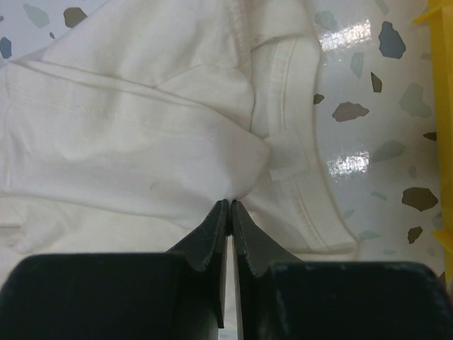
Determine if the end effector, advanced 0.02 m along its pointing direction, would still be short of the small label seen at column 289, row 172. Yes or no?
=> Yes
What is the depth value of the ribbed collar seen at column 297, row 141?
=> 0.186 m
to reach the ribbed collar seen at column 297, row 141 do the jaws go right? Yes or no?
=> Yes
